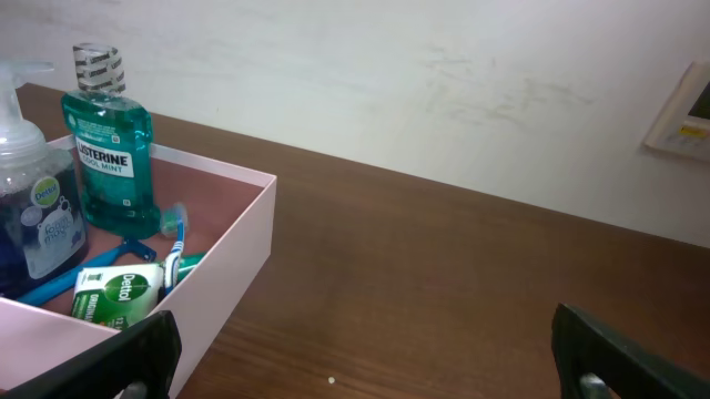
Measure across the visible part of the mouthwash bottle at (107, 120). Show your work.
Actual span: about 17.4 cm
Edge pixels: (92, 45), (132, 237)
Span in the image = sqrt((132 - 92)^2 + (237 - 45)^2) = 196 px
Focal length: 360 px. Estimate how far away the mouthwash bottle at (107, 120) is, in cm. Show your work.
Depth = focal length * actual span / span in the image = 360 * 17.4 / 196 = 32.0 cm
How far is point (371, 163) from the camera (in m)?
0.63
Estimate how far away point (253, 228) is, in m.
0.30
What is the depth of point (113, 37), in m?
0.61
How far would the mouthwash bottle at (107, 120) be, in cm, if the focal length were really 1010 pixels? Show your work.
Depth = focal length * actual span / span in the image = 1010 * 17.4 / 196 = 89.7 cm
